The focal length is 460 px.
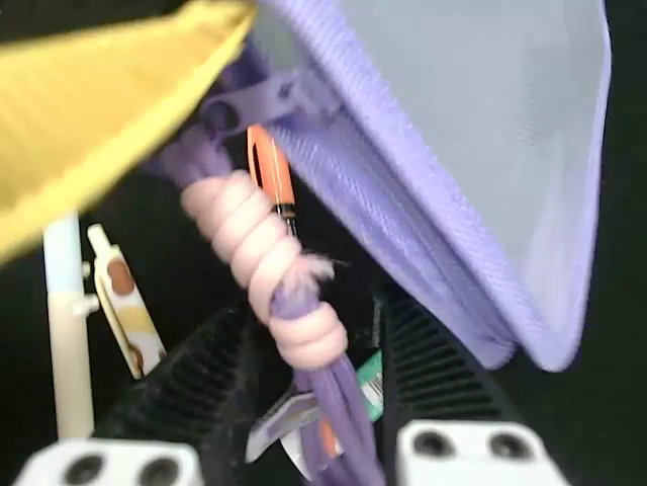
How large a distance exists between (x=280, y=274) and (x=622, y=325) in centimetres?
20.4

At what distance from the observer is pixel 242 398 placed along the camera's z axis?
0.10 metres

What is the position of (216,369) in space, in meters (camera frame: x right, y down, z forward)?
(-0.021, 0.028, 0.097)

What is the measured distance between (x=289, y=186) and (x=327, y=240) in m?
0.03

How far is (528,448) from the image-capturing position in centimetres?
7.3

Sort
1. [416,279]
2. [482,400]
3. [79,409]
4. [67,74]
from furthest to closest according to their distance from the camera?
[79,409] → [416,279] → [482,400] → [67,74]

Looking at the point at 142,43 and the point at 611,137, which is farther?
the point at 611,137

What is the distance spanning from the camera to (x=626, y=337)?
0.23 m

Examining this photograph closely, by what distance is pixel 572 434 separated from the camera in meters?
0.22

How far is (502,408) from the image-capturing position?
81 millimetres

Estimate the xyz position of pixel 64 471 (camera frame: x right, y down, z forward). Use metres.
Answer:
(-0.038, 0.035, 0.069)

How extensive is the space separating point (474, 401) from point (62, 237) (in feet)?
0.51

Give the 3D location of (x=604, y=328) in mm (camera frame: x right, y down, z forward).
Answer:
(140, 45, 225)

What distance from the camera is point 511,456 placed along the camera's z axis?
0.237 ft

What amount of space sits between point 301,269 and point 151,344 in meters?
0.10

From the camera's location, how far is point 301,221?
0.20m

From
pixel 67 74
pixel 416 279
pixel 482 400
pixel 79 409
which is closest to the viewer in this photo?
pixel 67 74

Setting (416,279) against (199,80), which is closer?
(199,80)

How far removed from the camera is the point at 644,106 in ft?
0.78

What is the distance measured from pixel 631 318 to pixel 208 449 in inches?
9.05

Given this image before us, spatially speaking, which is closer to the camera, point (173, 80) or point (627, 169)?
point (173, 80)

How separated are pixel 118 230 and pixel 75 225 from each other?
1.5 cm

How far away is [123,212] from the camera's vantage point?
0.607 ft
